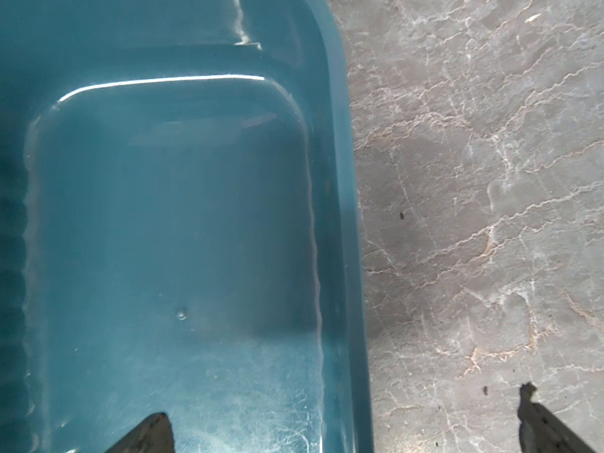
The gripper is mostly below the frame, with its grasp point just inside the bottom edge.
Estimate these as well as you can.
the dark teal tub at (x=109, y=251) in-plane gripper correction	Left: 11.5 cm; up: 1.2 cm
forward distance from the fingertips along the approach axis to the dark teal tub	8.5 cm
